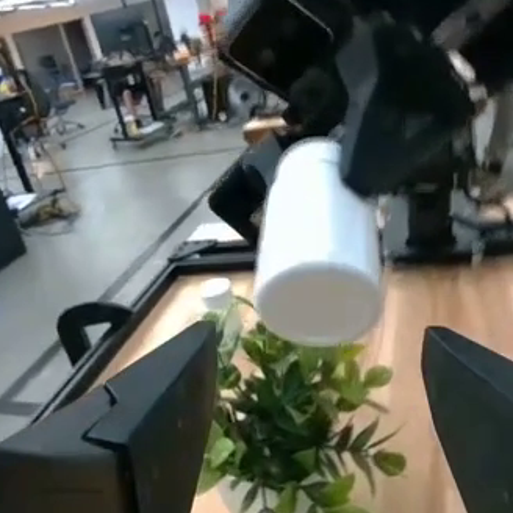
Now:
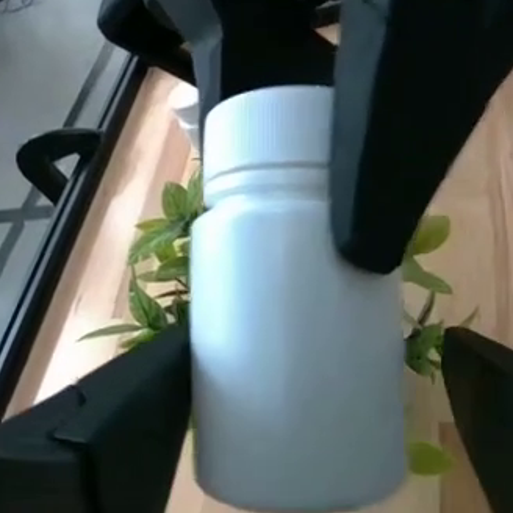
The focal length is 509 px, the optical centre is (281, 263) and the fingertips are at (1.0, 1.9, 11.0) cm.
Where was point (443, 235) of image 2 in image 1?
[386, 376]
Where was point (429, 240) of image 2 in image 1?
[376, 378]
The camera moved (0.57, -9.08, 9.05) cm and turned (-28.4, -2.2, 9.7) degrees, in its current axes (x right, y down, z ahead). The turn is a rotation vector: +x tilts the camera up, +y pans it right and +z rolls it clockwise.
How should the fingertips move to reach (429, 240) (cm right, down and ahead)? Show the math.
Same point in image 1: (376, 378)
Lens distortion: small
Without the rotation = (376, 378) rotated by (28.4, 2.2, -9.7) degrees = (395, 101)
Parallax in y = 101 − 240 = -139 px
Pixels from centre = 101 − 263 = -162 px
Depth = (focal length × move down − pixels from centre × move ahead) / parallax = (509 × (-9.08) − (-162) × 9.05) / (-139) = (-4621.72 − (-1466.1)) / (-139) = -3155.62 / (-139) = 22.7 cm
Right of the camera = (x − centre x) × depth / focal length = (429 − 281) × 22.7 / 509 = 6.6 cm
Down from the camera = (y − centre y) × depth / focal length = (240 − 263) × 22.7 / 509 = -1.0 cm
From the fingertips = (right, down, depth) − fingertips = (6.6, -1.0, 22.7) − (1.0, 1.9, 11.0) = (5.6, -2.9, 11.7) cm
Between the fingers? no
